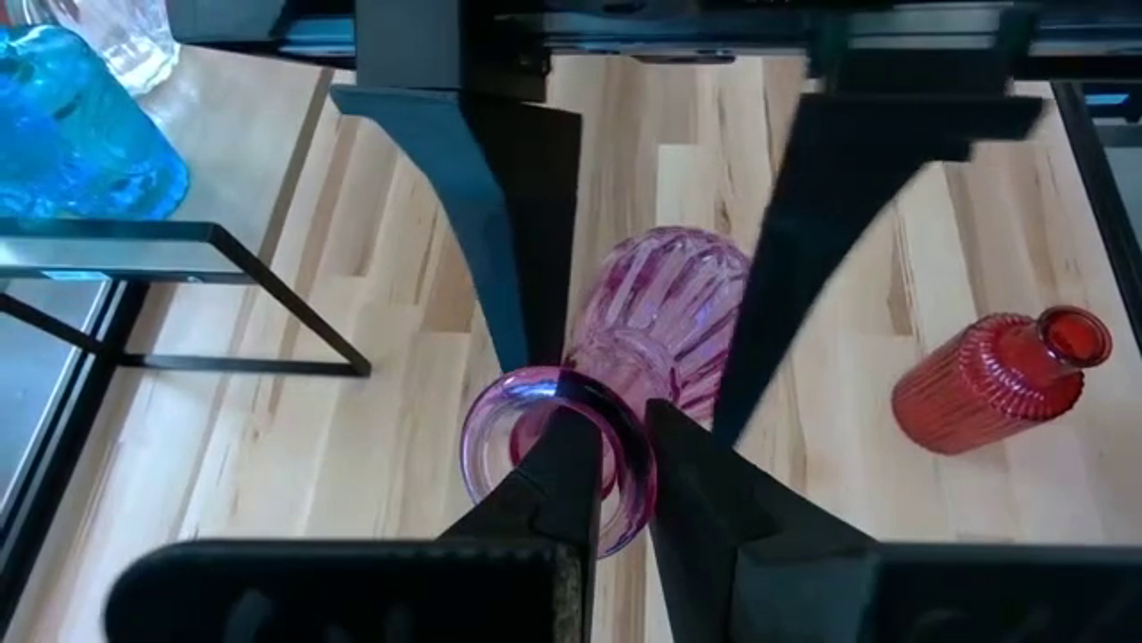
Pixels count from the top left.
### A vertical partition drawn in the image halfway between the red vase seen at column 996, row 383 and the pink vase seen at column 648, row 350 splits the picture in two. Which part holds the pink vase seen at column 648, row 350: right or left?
Left

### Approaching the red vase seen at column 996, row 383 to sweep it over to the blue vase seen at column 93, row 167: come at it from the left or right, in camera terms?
Right

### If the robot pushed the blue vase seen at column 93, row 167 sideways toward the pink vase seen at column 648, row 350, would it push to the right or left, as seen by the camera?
Right

